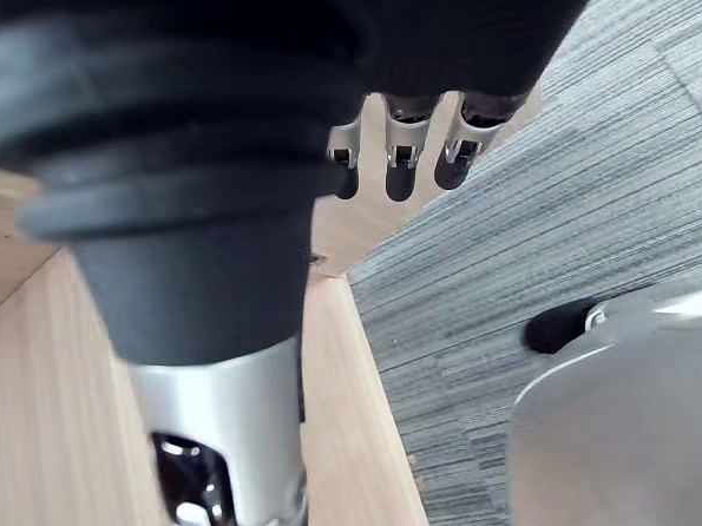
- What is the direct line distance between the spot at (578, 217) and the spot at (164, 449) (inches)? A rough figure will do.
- Somewhere around 24in.
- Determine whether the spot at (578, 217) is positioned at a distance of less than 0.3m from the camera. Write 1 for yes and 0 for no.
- 0
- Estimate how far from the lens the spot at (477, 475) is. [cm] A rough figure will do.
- Approximately 56cm.
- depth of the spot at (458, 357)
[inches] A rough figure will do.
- Somewhere near 24in.
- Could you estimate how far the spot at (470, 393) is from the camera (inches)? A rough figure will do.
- It's roughly 23in from the lens.
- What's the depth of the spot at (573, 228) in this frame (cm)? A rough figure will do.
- I'd say 54cm.
